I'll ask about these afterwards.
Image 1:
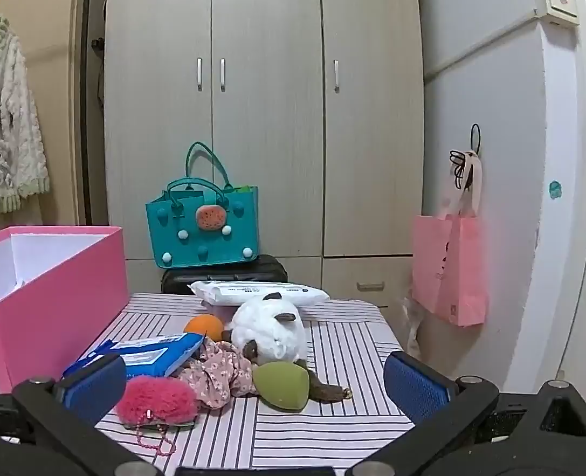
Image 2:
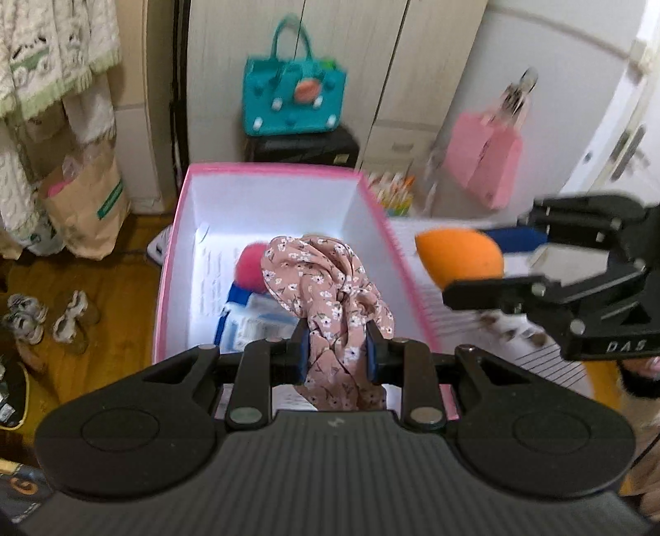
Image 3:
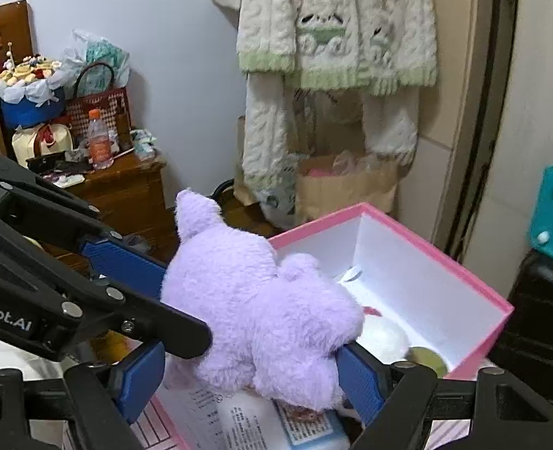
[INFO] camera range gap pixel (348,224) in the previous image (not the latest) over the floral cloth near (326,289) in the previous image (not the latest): 9.4 inches
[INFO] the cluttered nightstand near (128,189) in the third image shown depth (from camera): 43.9 inches
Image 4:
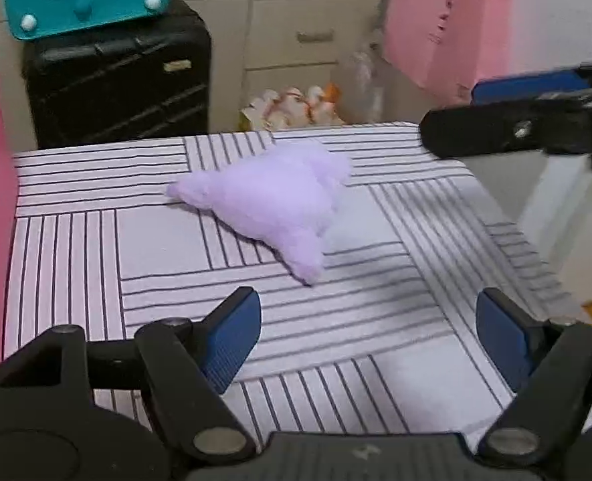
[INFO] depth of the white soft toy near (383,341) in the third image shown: 11.6 inches
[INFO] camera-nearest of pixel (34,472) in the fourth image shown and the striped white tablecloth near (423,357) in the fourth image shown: Pixel (34,472) in the fourth image shown
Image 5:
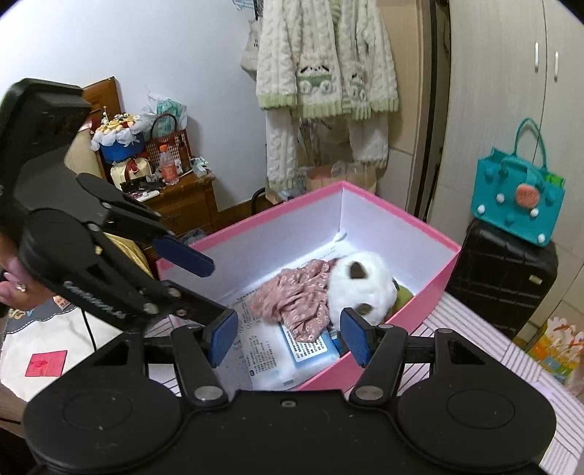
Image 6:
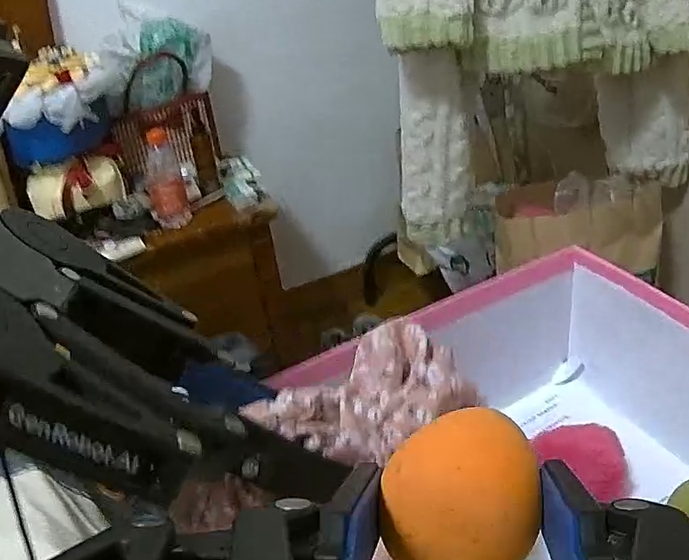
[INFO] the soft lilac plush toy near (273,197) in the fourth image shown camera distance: 11.8 inches
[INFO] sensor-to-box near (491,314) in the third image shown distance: 12.9 inches
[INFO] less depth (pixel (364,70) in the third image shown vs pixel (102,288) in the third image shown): Pixel (102,288) in the third image shown
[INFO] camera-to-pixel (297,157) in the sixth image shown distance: 62.6 inches
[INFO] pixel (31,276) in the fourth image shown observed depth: 10.6 inches
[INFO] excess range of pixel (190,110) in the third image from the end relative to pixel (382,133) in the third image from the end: 19.6 inches
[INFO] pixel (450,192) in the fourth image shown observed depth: 14.9 inches
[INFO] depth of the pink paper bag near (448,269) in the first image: 38.0 inches
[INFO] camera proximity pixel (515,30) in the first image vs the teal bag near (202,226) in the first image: Pixel (515,30) in the first image
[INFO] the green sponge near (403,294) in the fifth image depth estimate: 12.5 inches
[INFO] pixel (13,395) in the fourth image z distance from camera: 2.8 inches
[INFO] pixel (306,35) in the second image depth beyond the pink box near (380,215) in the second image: 18.6 inches
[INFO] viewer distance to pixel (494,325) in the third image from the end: 4.9 inches
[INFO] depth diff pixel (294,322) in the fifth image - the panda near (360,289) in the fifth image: 1.5 inches
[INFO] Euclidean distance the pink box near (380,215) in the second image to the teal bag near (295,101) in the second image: 25.6 inches
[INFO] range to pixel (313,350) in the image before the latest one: 10.6 inches
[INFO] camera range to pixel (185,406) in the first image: 11.1 inches
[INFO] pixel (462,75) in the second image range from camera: 42.1 inches
